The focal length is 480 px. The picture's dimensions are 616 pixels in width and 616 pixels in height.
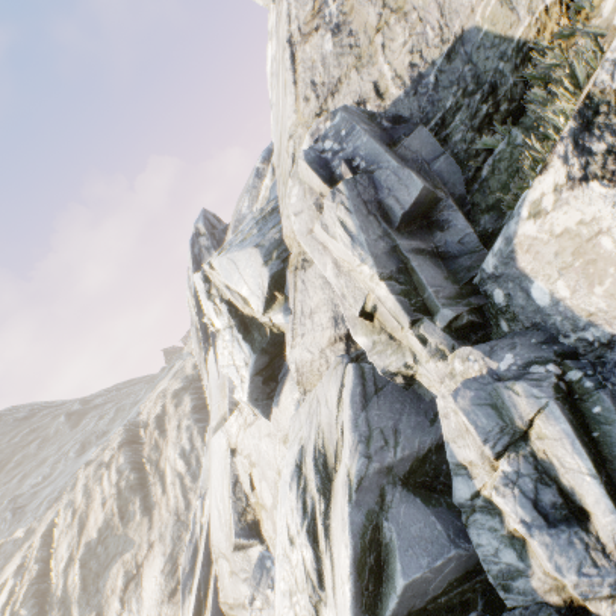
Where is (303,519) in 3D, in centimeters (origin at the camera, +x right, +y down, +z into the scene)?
(-8, 356, 774)

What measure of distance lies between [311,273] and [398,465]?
500cm

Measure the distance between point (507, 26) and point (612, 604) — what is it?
21.1 ft

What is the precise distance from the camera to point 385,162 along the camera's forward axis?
6.64 meters

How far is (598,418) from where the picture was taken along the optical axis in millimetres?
4409

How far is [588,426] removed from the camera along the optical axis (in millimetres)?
4470

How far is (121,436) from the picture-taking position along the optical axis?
4048cm

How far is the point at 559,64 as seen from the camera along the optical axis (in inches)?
209

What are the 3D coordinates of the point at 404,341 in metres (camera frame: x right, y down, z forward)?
(1.34, 0.48, 6.55)

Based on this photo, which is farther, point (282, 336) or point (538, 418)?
point (282, 336)

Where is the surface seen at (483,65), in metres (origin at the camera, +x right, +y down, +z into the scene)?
(2.32, -3.10, 6.60)

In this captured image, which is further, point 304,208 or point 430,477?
point 304,208

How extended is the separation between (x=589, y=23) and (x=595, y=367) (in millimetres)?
3518

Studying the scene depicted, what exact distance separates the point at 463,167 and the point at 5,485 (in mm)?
85532

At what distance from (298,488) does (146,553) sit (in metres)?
21.9

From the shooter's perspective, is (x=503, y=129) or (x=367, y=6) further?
(x=367, y=6)

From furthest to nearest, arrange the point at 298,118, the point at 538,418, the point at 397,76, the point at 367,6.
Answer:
the point at 298,118 > the point at 367,6 > the point at 397,76 > the point at 538,418

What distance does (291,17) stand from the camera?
446 inches

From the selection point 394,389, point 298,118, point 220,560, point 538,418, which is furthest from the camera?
point 220,560

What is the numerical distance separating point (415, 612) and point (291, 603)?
113 inches

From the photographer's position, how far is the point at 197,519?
2155 centimetres

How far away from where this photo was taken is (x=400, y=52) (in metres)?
8.10

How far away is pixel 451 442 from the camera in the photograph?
223 inches
